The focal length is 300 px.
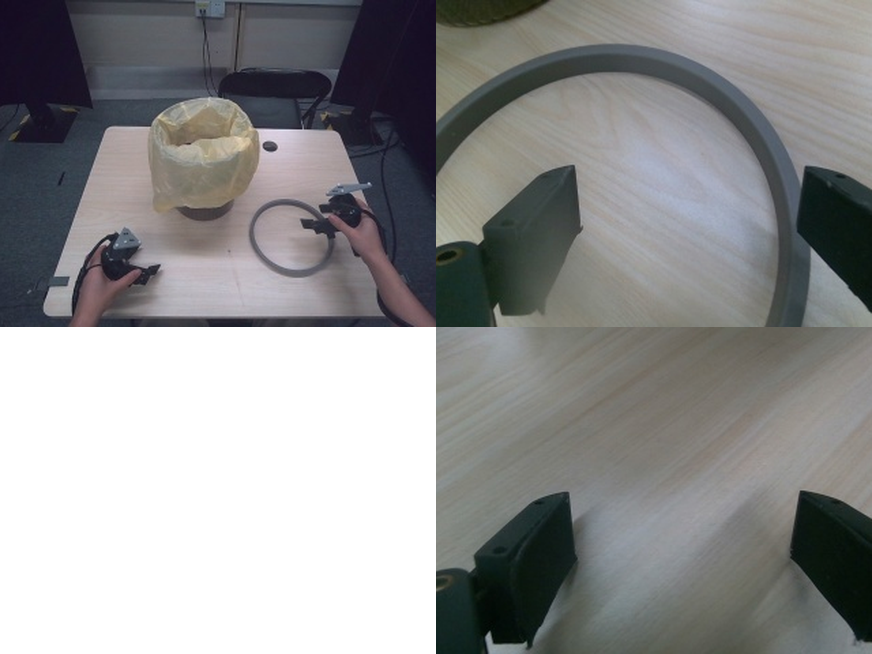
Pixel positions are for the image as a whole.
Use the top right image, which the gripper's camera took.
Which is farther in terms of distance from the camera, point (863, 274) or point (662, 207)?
point (662, 207)

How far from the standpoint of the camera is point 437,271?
57 mm

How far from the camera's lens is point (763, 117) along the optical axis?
0.143 metres

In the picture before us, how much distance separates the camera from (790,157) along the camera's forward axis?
0.147m

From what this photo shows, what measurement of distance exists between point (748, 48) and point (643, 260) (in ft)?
0.455

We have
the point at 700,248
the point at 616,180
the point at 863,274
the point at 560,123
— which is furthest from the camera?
the point at 560,123

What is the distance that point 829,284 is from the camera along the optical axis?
0.122 m

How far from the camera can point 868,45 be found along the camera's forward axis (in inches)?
6.60

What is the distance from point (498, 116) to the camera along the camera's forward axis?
0.189 metres

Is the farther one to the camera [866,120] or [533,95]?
[533,95]

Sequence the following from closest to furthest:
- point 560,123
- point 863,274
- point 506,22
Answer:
1. point 863,274
2. point 560,123
3. point 506,22

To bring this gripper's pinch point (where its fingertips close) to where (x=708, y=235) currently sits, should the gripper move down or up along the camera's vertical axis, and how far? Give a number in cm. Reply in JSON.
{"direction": "down", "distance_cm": 2.7}

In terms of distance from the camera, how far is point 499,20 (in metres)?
0.229

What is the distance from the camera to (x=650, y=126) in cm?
16.8

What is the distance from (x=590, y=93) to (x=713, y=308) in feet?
0.450

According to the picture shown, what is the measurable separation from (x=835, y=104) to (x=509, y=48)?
21.7 centimetres

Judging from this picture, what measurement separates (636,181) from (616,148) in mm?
24

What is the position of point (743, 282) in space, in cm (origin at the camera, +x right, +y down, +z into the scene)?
(3.9, 5.2, 12.7)

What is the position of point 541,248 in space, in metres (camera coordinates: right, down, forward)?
(-0.028, 0.021, 0.074)

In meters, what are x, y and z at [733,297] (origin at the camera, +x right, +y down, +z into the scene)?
(0.034, 0.058, 0.126)

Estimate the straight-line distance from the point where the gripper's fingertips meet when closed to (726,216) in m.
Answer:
0.041

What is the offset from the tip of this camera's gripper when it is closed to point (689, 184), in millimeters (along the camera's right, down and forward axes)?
(6, 4, 38)

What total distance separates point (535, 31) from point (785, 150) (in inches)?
7.53

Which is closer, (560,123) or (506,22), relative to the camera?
(560,123)

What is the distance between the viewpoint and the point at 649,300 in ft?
0.428

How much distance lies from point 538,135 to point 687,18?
12.4 centimetres

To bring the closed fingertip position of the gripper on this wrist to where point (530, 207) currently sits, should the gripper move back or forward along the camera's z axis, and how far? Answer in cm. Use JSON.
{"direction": "back", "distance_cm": 3.8}
